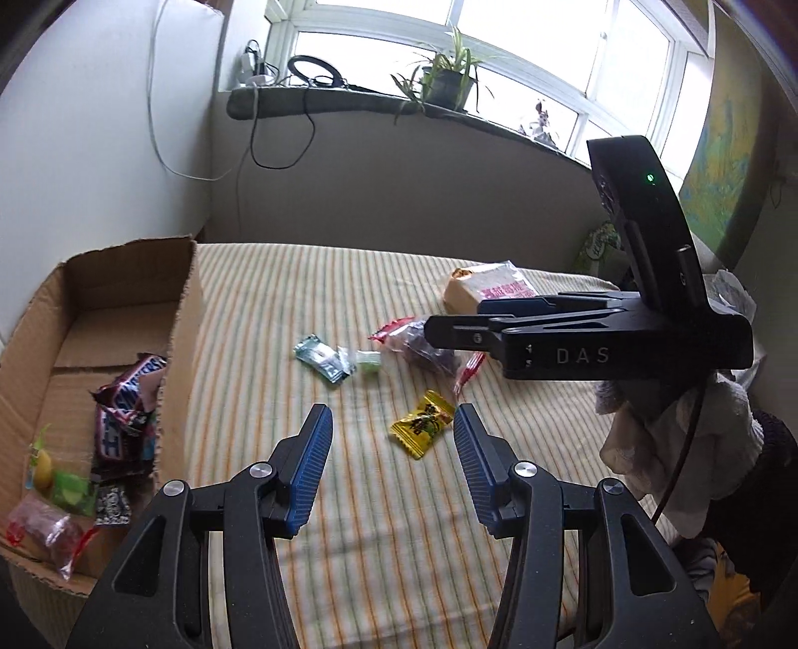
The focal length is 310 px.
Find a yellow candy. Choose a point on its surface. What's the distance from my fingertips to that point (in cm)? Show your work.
Where the fingertips would meet: pixel (392, 412), depth ≈ 13.1 cm
Yellow candy: pixel (424, 431), depth ≈ 18.9 cm
Forward = object depth − fingertip depth = 18.9 − 13.1 = 5.8 cm
Right of the fingertips ≈ 2.1 cm
Down from the fingertips ≈ 2.9 cm
Straight-line distance = √(forward² + right² + down²) = √(5.8² + 2.1² + 2.9²) = 6.8 cm
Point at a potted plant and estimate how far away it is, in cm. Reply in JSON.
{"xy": [447, 83], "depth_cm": 50.9}
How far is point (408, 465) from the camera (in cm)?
17.5
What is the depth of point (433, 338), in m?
0.172
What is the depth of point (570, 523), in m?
0.060
